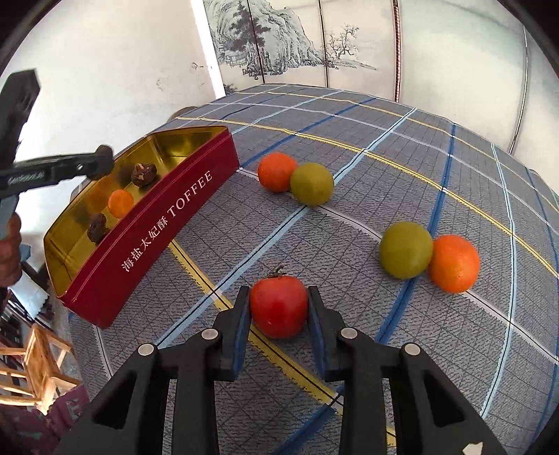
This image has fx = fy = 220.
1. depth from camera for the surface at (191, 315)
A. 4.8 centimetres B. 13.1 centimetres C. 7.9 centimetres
B.
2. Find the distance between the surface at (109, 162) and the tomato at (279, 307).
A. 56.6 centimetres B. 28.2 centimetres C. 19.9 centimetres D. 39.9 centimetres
C.
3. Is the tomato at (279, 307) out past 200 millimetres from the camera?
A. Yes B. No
B.
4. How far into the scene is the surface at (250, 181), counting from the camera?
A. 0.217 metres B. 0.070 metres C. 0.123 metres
A.
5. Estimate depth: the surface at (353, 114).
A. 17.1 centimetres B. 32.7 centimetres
B.
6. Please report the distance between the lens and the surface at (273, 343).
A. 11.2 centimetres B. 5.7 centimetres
A.
